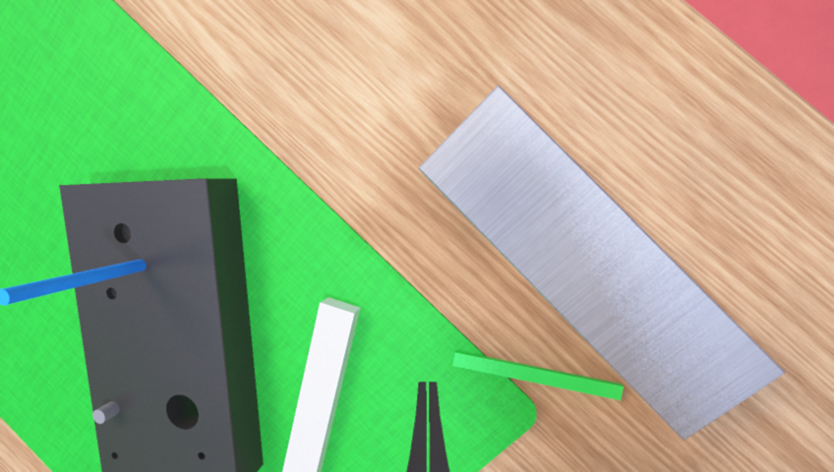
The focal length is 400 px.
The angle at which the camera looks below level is 77 degrees.
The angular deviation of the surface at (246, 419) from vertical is 0 degrees.
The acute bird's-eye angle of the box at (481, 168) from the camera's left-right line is 45 degrees.
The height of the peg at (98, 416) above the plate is 1 centimeter.
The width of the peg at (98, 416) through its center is 1 centimeter.
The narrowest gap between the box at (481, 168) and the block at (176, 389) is 12 centimeters.
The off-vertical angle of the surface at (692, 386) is 90 degrees.
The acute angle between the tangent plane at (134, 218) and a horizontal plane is 0 degrees.
